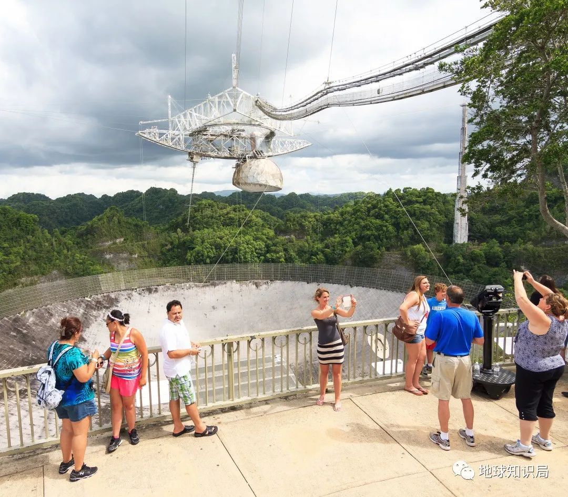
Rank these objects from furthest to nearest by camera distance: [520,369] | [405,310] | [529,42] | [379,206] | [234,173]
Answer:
[379,206], [234,173], [529,42], [405,310], [520,369]

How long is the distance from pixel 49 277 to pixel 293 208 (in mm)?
38371

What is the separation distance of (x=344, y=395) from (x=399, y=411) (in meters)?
0.60

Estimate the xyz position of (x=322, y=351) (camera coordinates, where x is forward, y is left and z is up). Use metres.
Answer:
(3.93, -0.37, -1.01)

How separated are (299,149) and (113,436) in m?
22.4

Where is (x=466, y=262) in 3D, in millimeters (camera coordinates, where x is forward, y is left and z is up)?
(25312, -11571, -866)

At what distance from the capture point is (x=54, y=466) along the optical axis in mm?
3123

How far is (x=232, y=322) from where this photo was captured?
23422mm

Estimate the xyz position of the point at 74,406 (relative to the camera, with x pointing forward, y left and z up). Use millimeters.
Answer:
(2859, 1499, -1128)

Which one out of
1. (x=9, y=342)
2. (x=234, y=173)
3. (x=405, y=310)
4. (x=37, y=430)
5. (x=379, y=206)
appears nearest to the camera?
(x=405, y=310)

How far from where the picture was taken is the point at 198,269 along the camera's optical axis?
25.3 m

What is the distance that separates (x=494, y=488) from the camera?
2.80 meters

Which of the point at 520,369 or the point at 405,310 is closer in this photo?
the point at 520,369

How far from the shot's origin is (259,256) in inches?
1319

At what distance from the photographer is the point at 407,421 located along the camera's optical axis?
3.73m

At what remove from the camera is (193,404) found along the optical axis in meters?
3.40

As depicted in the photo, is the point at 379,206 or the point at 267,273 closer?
the point at 267,273

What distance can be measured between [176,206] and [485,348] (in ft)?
192

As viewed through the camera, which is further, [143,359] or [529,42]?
[529,42]

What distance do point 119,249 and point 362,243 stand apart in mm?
23477

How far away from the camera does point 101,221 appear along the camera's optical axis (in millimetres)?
43594

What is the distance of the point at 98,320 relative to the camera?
2077 cm

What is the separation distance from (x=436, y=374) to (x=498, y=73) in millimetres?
5089
